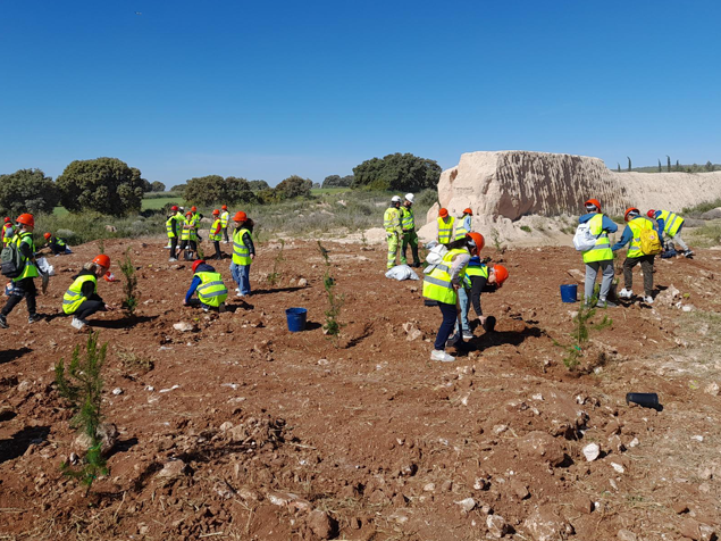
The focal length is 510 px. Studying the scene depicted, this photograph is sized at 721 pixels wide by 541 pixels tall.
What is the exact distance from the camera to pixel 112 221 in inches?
1078

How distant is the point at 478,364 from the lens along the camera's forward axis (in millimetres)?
5804

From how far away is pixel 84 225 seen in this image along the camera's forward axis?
877 inches

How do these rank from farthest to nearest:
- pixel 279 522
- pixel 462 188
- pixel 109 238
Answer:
pixel 109 238, pixel 462 188, pixel 279 522

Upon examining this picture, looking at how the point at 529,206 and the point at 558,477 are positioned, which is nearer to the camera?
the point at 558,477

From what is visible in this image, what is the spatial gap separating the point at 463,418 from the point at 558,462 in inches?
34.2

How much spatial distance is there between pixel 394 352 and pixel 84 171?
32219mm

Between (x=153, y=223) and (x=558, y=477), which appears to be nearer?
(x=558, y=477)

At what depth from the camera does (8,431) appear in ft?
13.5

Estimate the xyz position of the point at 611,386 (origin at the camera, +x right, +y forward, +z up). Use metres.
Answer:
(2.52, 5.35, -1.17)

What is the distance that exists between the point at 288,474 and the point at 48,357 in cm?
410

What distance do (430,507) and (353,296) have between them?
5.85 metres

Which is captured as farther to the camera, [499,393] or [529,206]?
[529,206]

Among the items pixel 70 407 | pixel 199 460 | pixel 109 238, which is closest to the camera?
pixel 199 460

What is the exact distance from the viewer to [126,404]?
476 centimetres

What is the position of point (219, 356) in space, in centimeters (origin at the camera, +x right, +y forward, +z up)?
(-173, 617, -105)

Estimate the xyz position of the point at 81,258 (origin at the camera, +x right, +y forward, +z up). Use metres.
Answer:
(-8.58, 15.21, 0.37)

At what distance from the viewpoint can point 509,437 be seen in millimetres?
4085

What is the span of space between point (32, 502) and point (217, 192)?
134 feet

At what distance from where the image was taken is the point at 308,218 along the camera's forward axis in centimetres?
2480

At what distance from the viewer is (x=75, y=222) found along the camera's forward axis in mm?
22920

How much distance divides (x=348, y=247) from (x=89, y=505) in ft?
43.1

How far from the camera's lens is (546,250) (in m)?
15.1
